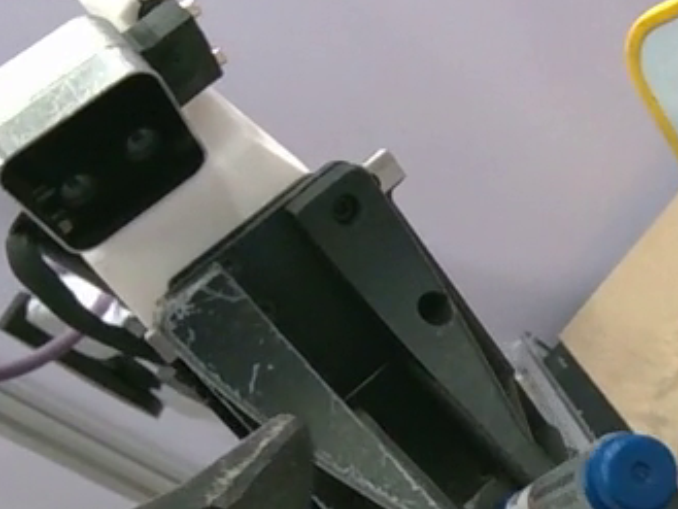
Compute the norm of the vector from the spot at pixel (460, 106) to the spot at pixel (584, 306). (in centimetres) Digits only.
20.8
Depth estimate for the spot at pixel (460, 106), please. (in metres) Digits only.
0.759
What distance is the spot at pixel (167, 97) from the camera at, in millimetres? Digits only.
220
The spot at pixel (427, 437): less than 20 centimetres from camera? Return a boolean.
false
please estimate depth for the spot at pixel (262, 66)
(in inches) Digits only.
29.2
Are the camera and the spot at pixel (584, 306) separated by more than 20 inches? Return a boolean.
true
